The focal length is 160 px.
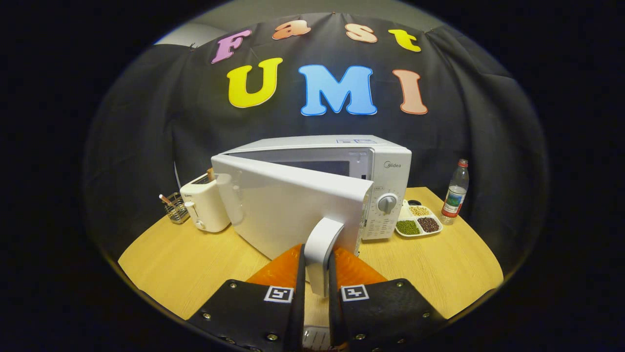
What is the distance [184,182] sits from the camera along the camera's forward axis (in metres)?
0.77

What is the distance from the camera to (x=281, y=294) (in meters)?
0.06

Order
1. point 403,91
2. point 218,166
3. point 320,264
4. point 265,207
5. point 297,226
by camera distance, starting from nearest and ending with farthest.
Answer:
1. point 320,264
2. point 297,226
3. point 265,207
4. point 218,166
5. point 403,91

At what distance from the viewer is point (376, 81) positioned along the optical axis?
0.55m

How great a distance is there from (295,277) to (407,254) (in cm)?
31.4

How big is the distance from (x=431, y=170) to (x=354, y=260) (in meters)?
0.79

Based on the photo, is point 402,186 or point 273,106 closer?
point 402,186

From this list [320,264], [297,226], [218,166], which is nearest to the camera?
[320,264]

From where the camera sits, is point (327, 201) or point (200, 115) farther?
point (200, 115)

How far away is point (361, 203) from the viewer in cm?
11.2

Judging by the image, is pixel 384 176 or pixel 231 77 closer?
pixel 384 176

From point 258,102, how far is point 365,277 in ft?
2.65

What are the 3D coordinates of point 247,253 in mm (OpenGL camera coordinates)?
(-162, -189, -315)

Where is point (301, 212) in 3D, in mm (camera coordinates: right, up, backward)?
(-16, -33, -151)

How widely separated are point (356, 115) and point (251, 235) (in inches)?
25.74

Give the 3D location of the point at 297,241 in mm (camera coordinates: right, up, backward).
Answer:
(-23, -79, -175)

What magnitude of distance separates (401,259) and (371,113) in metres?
0.65

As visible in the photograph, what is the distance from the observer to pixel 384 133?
65.4 cm

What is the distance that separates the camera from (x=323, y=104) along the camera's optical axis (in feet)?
2.06

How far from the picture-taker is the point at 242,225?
28.4 centimetres

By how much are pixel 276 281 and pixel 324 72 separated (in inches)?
31.62

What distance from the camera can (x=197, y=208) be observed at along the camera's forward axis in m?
0.35

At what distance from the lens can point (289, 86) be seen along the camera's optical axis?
599mm
